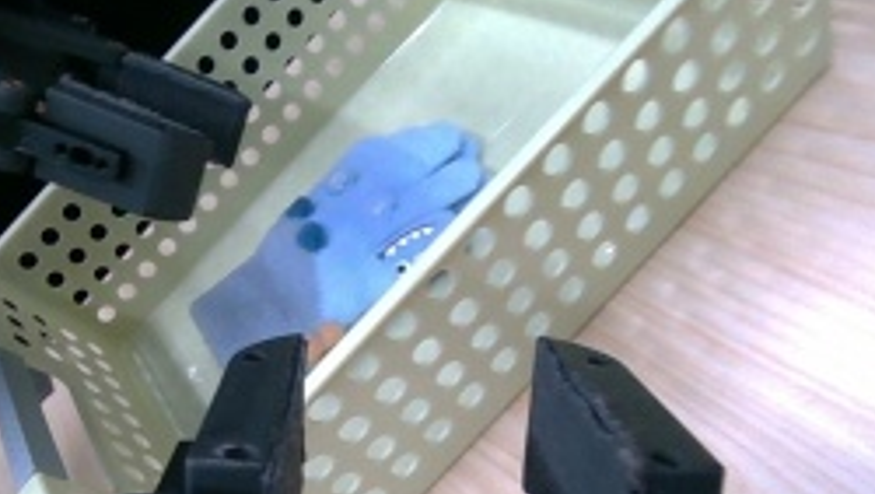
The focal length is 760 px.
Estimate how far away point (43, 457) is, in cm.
24.7
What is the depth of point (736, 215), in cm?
24.2
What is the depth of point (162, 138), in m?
0.181
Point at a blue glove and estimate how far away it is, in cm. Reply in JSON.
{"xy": [351, 236], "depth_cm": 30.0}
